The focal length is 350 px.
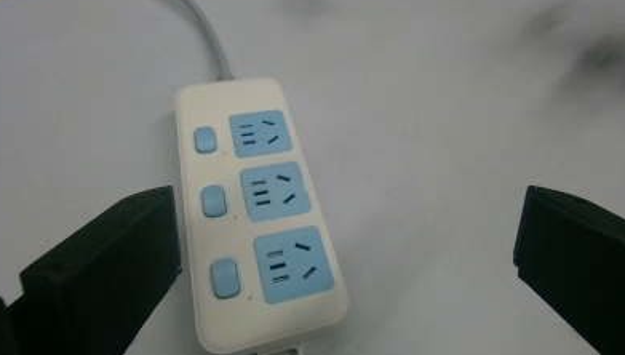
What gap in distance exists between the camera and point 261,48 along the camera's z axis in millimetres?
303

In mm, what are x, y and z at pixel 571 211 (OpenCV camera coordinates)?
(54, 7, 72)

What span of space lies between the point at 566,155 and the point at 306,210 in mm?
224

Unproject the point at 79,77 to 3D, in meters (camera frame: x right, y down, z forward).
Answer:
(-0.177, -0.076, 0.261)

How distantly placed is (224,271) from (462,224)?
156 mm

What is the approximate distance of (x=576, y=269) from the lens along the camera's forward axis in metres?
0.070

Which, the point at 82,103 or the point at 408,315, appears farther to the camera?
the point at 82,103

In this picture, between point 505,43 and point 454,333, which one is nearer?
point 454,333

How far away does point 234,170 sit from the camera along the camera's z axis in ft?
0.660

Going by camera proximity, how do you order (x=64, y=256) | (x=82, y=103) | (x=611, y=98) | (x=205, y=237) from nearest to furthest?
1. (x=64, y=256)
2. (x=205, y=237)
3. (x=82, y=103)
4. (x=611, y=98)

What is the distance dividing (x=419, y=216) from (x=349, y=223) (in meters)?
0.048

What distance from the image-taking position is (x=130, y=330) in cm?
7.0

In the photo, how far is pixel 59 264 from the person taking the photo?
5.9cm

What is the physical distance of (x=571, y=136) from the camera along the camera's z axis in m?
0.284

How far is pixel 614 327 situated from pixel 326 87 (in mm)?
249

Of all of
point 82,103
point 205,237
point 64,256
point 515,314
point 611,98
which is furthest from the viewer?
point 611,98

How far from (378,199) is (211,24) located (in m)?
0.219

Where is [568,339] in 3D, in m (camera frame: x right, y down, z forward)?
(0.147, 0.093, 0.197)

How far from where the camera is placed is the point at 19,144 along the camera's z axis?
225 mm

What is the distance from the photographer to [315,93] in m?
0.281

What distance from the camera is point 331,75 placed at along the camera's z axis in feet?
0.965

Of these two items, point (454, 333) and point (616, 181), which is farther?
point (616, 181)

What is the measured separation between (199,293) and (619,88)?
0.407 meters
